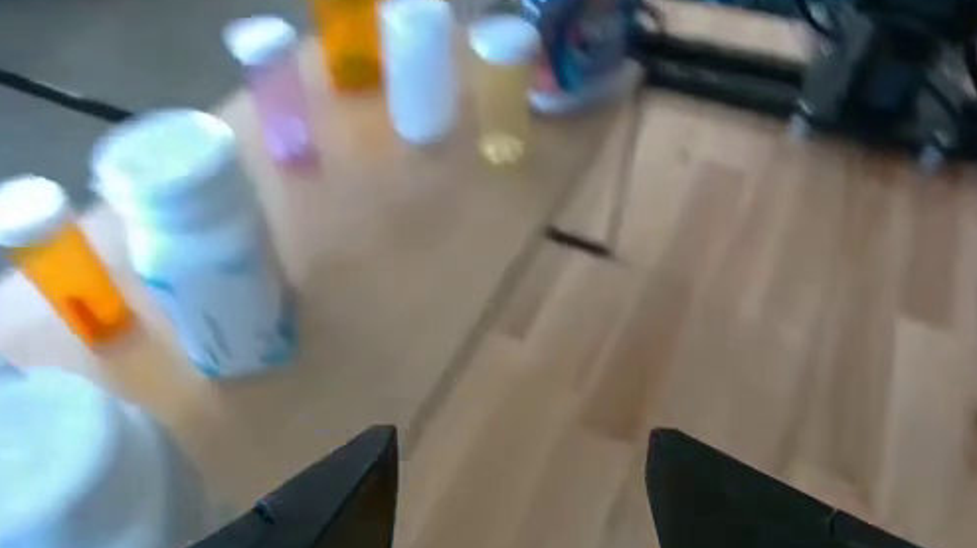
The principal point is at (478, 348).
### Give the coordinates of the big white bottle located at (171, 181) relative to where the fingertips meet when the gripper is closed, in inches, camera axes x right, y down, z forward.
(-3.7, -2.5, 2.6)

